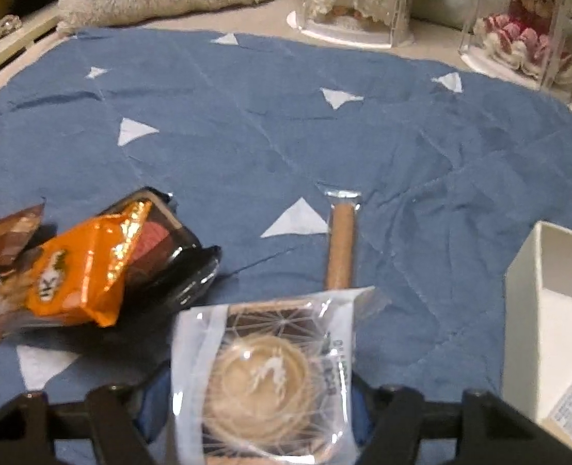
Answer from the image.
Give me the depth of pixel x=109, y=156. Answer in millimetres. 282 mm
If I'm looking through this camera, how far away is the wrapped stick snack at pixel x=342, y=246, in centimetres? 22.6 cm
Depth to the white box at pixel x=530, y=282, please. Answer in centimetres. 17.2 cm
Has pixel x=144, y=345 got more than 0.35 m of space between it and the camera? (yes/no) no
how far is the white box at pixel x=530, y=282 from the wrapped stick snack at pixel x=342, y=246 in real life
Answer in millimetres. 112 mm
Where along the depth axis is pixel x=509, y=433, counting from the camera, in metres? 0.068 m
